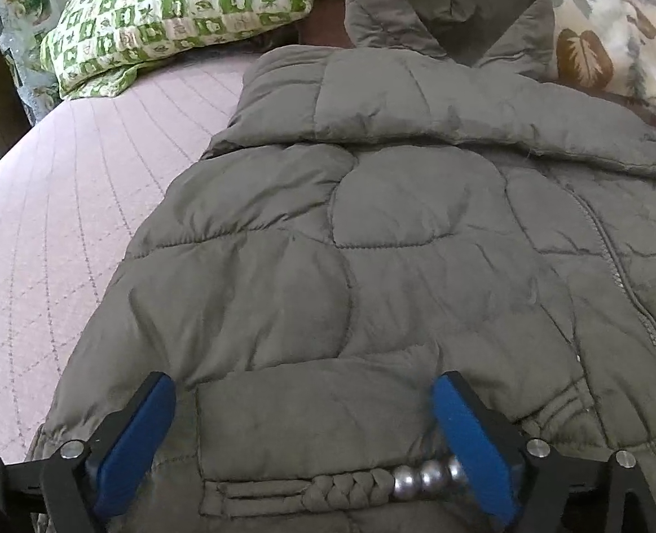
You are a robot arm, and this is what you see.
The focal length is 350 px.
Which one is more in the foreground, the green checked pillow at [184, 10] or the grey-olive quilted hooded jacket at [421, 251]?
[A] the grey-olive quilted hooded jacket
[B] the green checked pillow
[A]
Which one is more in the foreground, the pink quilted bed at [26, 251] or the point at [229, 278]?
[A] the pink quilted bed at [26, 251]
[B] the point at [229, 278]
[B]
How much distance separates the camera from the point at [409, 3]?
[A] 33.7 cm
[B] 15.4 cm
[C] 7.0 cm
[A]
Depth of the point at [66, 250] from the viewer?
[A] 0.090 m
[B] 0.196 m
[B]
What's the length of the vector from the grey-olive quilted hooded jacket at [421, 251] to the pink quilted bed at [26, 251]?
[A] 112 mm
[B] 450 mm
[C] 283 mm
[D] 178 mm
[C]
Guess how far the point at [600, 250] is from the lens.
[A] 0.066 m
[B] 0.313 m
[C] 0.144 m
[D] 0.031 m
[C]
